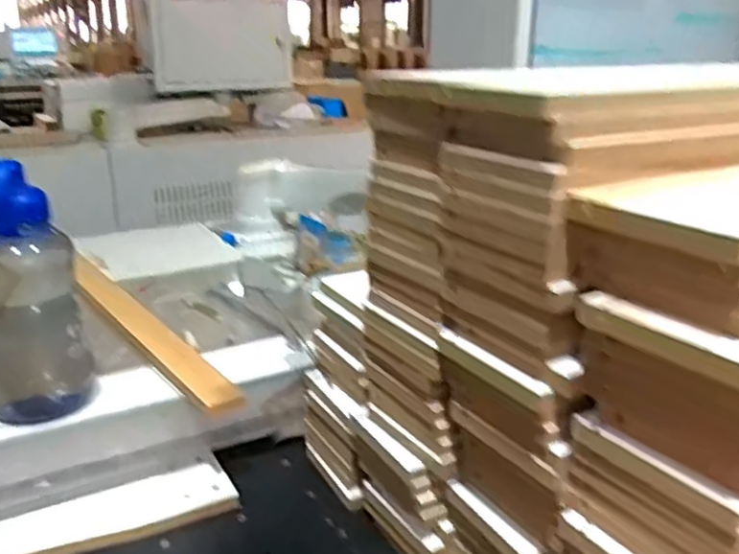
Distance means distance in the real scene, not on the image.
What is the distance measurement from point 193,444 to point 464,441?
13.73 inches

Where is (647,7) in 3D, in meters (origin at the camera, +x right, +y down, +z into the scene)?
(0.433, -0.420, 1.085)

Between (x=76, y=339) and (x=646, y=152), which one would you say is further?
(x=76, y=339)

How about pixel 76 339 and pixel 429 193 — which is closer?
pixel 429 193

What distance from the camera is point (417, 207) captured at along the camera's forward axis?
573 mm

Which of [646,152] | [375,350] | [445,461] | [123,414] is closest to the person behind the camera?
[646,152]

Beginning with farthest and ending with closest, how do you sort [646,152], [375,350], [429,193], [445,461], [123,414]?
[123,414] > [375,350] > [445,461] > [429,193] > [646,152]

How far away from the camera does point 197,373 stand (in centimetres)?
78.1

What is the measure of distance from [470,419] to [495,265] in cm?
14.9

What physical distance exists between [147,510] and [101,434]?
0.097 m

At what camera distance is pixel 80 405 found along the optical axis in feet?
2.509

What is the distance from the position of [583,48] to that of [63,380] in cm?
84.3

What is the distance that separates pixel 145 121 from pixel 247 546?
2.387 meters

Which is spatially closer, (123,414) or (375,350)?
(375,350)

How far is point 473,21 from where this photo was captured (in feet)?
3.359

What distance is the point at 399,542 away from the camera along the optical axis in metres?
0.708

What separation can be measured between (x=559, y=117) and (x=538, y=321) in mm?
137

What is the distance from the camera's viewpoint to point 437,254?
56.2 cm

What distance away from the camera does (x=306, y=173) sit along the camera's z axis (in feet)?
4.493

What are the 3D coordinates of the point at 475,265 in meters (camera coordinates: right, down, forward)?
(0.080, -0.009, 0.522)

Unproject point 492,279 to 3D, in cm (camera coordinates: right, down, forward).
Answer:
(9.0, 0.2, 50.8)

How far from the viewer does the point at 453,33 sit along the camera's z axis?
3.475 ft

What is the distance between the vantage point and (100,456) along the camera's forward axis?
0.763 m
